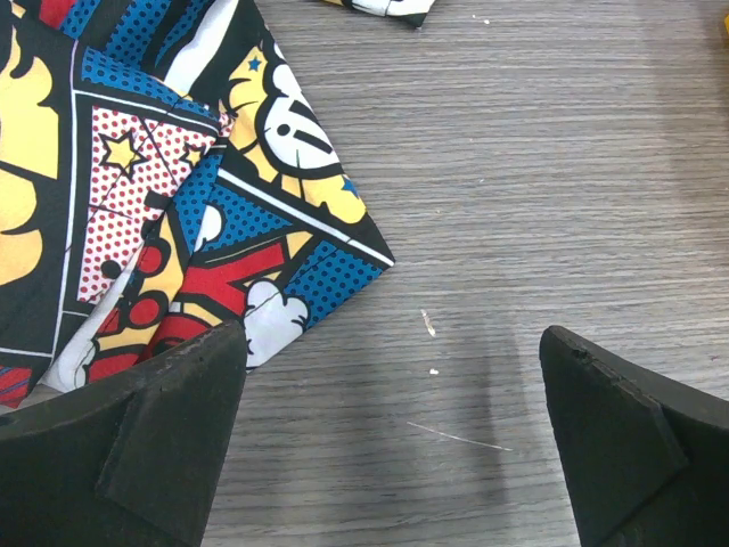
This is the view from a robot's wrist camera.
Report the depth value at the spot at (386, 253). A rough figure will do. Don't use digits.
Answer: eighteen centimetres
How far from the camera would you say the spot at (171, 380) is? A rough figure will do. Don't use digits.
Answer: ten centimetres
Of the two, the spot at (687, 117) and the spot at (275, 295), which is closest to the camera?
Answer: the spot at (275, 295)
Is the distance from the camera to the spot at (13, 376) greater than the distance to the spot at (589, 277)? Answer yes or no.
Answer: no
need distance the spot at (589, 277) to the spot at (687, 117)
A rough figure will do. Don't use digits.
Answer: nine centimetres
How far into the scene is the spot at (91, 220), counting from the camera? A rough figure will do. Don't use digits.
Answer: eighteen centimetres
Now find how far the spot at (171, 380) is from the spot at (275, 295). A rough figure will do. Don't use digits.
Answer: seven centimetres
